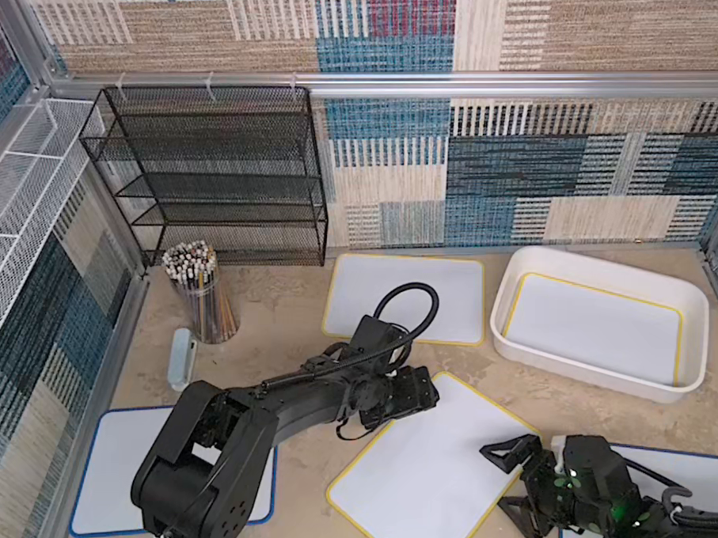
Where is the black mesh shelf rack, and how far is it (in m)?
(233, 168), 1.115 m
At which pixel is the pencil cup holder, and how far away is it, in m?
(191, 266), 0.959 m
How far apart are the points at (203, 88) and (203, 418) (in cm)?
61.1
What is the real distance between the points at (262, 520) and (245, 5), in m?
0.759
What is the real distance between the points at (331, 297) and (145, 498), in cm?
67.3
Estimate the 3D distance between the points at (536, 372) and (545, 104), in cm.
46.2
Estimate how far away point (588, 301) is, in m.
1.137
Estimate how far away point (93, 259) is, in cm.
111.0
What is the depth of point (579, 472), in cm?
69.8
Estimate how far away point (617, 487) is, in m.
0.691
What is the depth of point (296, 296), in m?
1.164
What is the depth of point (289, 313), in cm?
114.2
